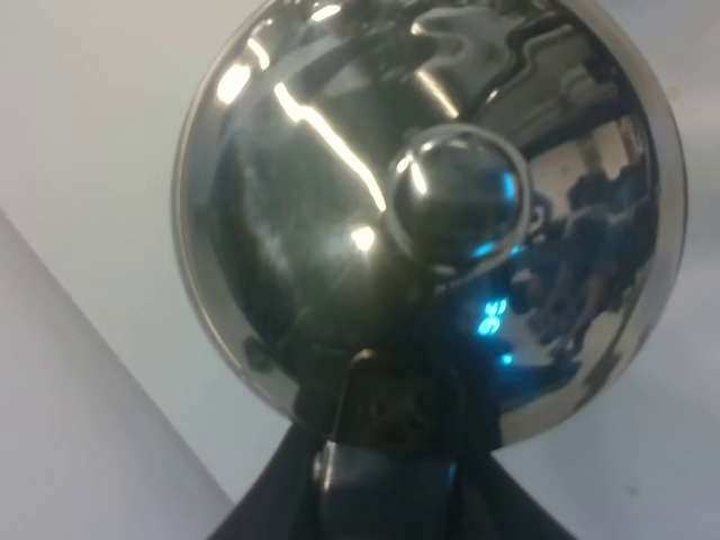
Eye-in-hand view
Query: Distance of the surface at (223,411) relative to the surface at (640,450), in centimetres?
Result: about 20.6 cm
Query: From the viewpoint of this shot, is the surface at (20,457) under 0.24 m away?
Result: no
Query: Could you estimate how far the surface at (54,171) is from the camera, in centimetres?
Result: about 36.3 cm
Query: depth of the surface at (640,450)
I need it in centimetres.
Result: about 22.6 cm
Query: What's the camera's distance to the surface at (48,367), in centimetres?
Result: about 37.2 cm
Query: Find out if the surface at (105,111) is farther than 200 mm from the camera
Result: yes
